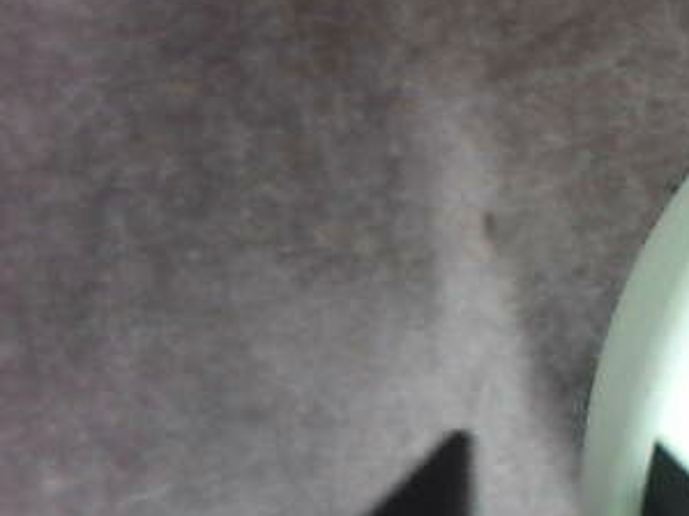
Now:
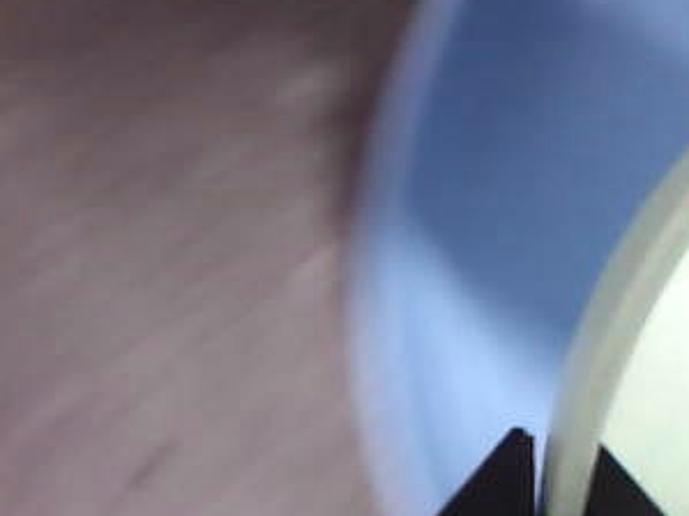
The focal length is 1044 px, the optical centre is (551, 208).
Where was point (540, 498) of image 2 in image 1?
on the gripper
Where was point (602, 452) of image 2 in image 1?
on the gripper
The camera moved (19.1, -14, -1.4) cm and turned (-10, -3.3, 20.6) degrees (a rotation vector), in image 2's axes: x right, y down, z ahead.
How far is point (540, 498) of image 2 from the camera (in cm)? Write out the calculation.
Same point in image 1: it moves with the camera, so can't triangulate
Estimated depth ~ 10.2 cm
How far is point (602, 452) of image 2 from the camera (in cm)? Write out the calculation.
Same point in image 1: it moves with the camera, so can't triangulate
Estimated depth ~ 11.5 cm
